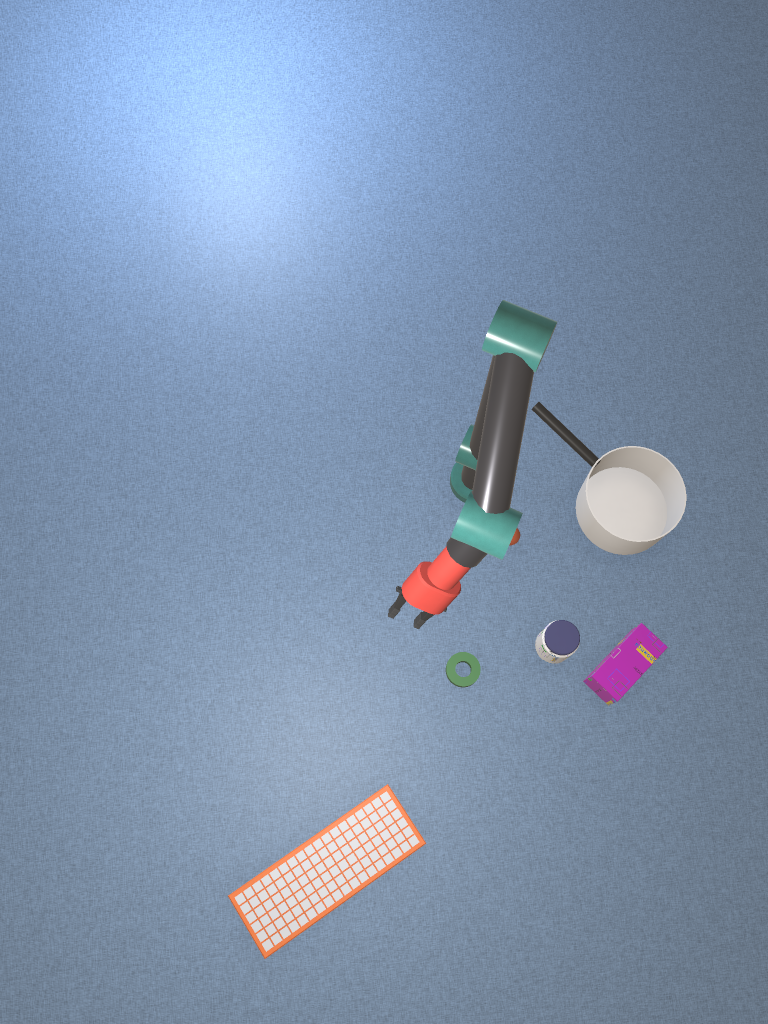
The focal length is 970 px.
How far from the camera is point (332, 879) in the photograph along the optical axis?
181.1 centimetres

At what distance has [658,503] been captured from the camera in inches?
80.33

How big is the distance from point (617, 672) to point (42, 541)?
3.891 feet

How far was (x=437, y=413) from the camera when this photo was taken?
6.884 feet

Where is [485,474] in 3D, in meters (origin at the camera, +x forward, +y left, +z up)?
(1.440, -0.150, 0.056)

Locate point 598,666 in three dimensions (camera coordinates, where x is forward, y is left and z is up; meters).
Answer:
(1.908, -0.421, -0.303)

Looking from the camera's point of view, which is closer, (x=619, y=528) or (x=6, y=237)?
(x=619, y=528)

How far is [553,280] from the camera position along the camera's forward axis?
219.5 centimetres

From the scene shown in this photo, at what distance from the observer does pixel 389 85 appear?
2343 mm

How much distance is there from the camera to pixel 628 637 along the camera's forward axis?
6.165ft

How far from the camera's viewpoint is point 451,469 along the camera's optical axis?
206.2 centimetres

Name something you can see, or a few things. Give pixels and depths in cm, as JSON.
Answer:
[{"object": "box", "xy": [625, 664], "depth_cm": 186.4}, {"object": "jar", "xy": [557, 641], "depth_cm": 184.8}]

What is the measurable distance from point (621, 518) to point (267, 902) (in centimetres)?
103.0

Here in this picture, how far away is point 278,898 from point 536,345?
1.117 meters

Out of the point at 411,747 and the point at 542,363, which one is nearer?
the point at 411,747

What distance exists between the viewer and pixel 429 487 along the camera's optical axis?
2.049 m

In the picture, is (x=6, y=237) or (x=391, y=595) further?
(x=6, y=237)

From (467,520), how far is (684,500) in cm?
67.4
